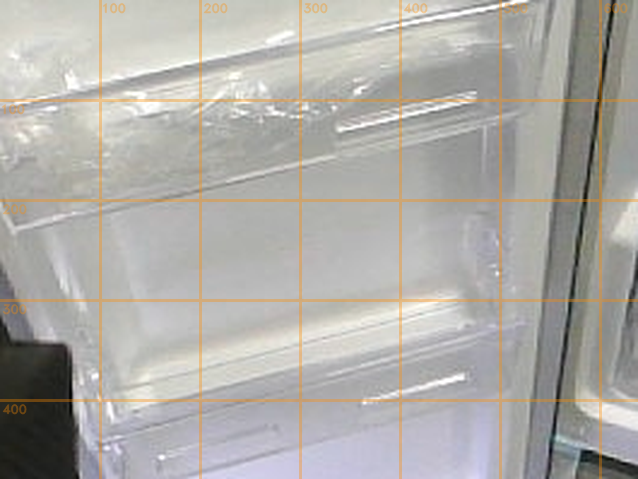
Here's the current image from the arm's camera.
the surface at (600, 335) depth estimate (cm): 93.8
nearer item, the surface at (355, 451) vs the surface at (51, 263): surface at (51, 263)
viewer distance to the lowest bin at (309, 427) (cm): 91.0
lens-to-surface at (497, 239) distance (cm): 82.9
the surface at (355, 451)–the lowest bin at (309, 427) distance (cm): 10.0
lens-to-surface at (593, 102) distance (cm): 73.4
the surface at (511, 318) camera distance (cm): 88.9
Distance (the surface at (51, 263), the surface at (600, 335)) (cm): 44.1
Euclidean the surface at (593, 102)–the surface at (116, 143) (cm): 30.8
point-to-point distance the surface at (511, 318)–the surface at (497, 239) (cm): 8.6
